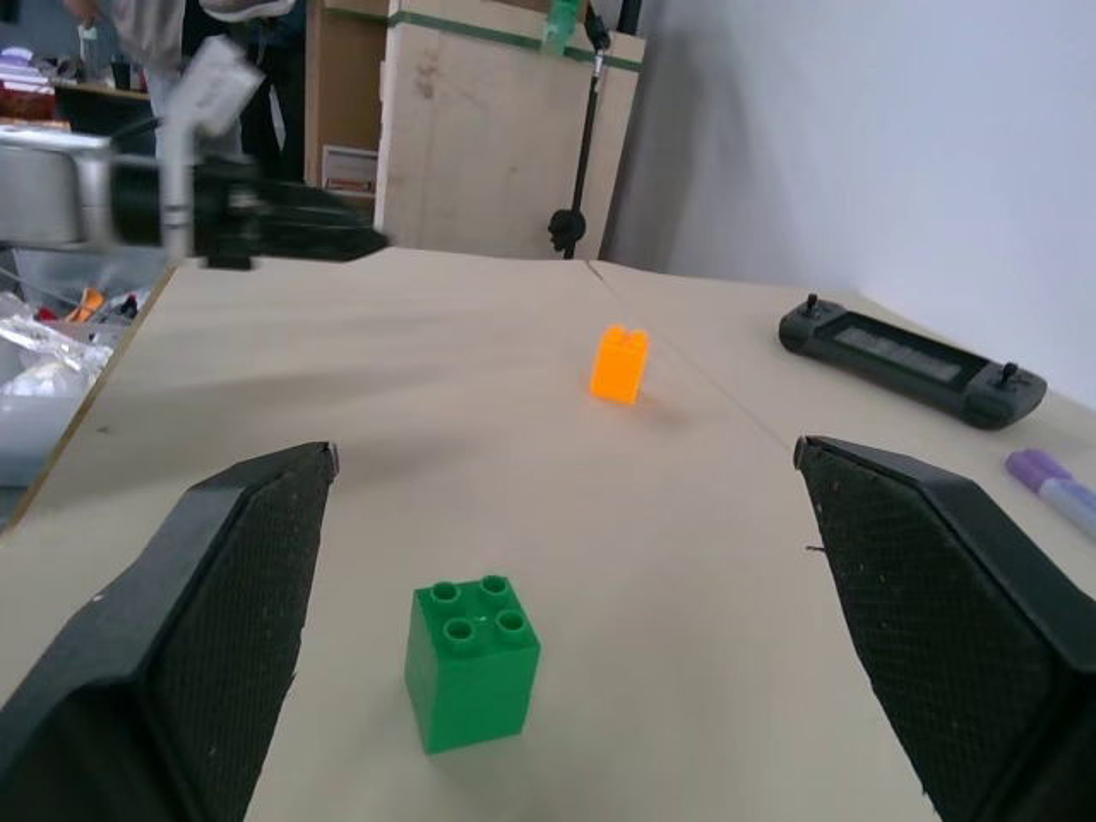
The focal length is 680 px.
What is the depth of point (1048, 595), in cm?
6.1
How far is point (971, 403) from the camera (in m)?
0.53
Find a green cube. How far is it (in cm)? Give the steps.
Location: (471, 660)
Edges: (454, 582), (491, 741)
Size in the image = √((491 − 454)² + (741 − 582)²) = 163 px
True size ≈ 5.1 cm
Depth = focal length × true size / size in the image = 680 × 5.1 / 163 = 21.3 cm
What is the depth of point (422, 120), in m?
1.10
